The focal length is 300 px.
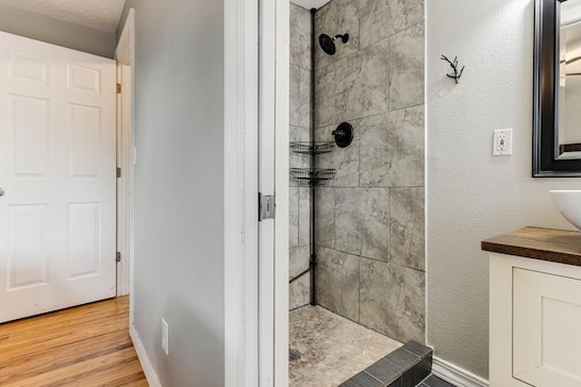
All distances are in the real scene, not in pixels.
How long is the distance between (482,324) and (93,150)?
120 inches

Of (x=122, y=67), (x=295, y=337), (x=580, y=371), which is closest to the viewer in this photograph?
(x=580, y=371)

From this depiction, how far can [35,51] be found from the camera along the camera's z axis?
7.81 feet

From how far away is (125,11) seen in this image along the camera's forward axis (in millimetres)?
2371

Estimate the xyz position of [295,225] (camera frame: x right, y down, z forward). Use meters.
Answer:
(0.04, 0.24, 2.30)

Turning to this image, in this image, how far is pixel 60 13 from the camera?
98.6 inches

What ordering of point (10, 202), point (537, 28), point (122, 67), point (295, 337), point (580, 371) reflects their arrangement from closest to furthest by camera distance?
point (580, 371) → point (537, 28) → point (295, 337) → point (10, 202) → point (122, 67)

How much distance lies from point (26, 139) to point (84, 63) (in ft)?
2.54

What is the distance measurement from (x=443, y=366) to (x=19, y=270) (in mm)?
2942

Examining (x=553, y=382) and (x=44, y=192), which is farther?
(x=44, y=192)

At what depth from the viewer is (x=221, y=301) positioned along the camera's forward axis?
2.85ft

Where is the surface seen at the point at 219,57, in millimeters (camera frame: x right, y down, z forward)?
(-198, -383, 857)

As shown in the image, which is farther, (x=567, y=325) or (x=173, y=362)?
(x=173, y=362)

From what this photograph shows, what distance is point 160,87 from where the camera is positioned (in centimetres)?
143

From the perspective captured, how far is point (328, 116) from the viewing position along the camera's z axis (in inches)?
88.2

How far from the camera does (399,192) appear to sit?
1.75m

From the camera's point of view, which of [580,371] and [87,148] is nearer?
[580,371]

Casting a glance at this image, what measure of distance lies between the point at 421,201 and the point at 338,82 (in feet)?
3.45

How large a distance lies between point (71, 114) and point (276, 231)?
2.58 metres

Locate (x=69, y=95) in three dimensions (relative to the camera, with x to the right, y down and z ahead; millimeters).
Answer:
(-1804, -808, 2530)

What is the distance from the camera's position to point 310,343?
1825 mm

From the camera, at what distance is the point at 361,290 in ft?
6.59

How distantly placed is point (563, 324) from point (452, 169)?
0.85 metres
